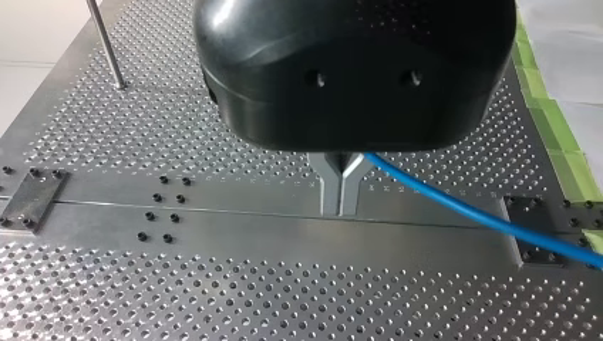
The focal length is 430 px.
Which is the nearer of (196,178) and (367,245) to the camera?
(367,245)

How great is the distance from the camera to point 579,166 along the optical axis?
60.8 centimetres

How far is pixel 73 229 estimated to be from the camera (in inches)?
20.63

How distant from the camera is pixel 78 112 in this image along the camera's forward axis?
66.2cm

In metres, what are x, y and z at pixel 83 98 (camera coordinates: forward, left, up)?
(0.684, 0.352, 0.135)

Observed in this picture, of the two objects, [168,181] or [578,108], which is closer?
[168,181]

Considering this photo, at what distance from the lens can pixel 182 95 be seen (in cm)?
69.3

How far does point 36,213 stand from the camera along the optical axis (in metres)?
0.532

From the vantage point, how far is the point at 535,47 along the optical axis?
2.652 feet

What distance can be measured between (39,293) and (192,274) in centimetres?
16.2

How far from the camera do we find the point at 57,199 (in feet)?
1.811

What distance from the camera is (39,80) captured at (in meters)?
1.779

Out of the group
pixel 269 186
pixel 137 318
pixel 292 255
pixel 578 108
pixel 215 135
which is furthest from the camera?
pixel 578 108

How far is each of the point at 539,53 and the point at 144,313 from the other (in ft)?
2.577

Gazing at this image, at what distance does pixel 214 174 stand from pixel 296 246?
161 mm

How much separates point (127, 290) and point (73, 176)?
0.200 metres

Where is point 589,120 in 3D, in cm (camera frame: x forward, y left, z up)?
(67.4, -44.1, 10.0)
